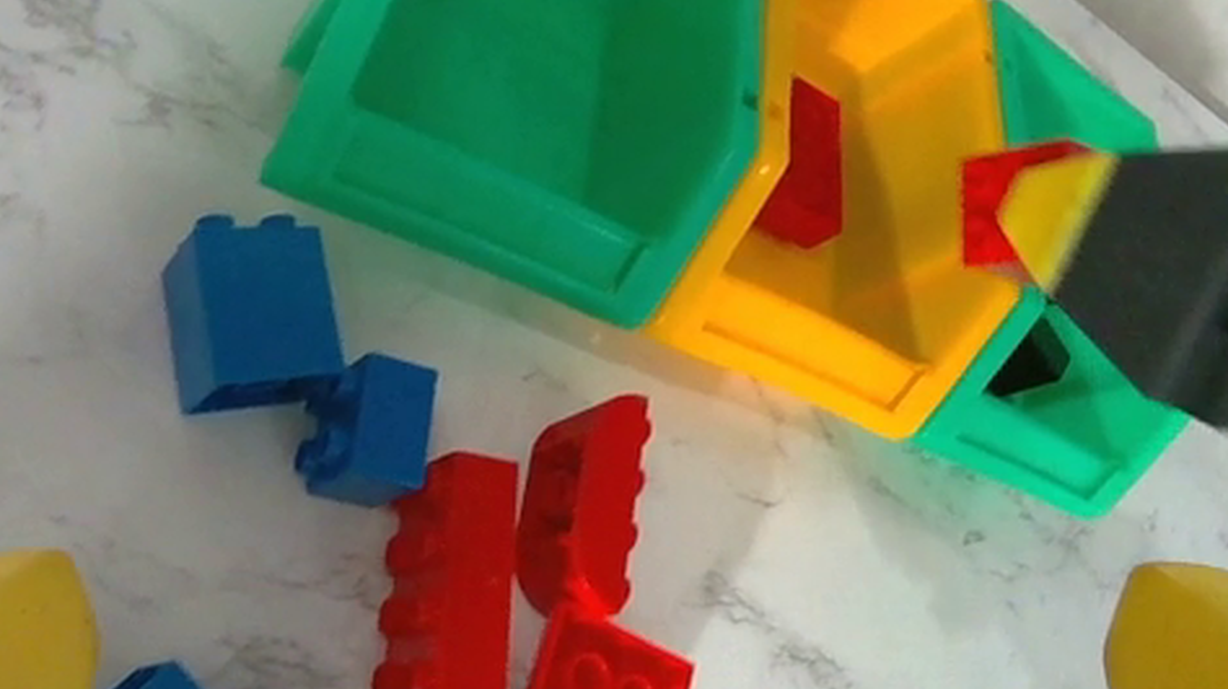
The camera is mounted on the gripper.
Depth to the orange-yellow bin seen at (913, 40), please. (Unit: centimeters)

roughly 42.2 centimeters

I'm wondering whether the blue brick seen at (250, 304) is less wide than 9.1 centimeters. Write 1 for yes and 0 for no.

1

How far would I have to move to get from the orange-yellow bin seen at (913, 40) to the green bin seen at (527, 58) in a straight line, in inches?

roughly 6.7 inches

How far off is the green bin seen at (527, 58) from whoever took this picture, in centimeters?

roughly 35.9 centimeters

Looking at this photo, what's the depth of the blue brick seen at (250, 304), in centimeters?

roughly 24.0 centimeters

